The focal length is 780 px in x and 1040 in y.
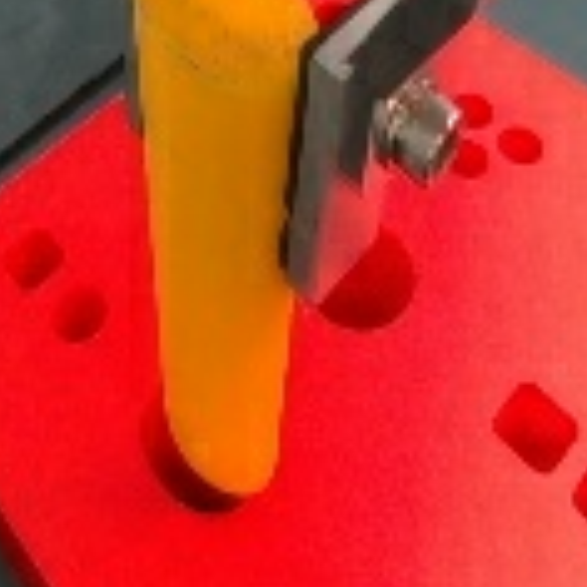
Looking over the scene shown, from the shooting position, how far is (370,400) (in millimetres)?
226

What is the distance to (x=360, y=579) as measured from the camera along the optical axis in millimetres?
198

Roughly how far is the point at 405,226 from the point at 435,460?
0.067 meters

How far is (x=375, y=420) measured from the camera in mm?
222

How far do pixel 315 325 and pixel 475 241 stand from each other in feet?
0.191

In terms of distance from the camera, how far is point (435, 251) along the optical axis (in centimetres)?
25.6

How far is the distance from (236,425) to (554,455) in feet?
0.347

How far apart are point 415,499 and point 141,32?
0.413 feet

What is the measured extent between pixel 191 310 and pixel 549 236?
0.148 meters

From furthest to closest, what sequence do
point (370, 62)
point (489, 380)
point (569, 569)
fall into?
point (489, 380)
point (569, 569)
point (370, 62)

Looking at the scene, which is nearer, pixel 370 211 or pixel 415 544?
pixel 370 211

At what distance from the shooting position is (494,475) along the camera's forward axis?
0.216m

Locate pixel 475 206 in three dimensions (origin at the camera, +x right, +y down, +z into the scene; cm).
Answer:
(5.9, -2.1, 26.7)

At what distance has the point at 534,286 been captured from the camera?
0.250 m

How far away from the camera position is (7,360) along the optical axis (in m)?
0.227

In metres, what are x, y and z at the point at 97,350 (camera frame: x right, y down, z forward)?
(-0.059, 0.013, 0.231)

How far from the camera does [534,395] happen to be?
23.2 centimetres

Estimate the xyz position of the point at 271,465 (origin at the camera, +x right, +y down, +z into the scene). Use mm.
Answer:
(-6, 32, 193)

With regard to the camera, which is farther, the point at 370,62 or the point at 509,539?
the point at 509,539

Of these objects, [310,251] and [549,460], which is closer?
[310,251]

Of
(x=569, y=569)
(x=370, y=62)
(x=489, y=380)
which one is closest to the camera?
(x=370, y=62)

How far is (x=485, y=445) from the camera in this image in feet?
0.722

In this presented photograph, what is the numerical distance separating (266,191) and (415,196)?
14.7 cm
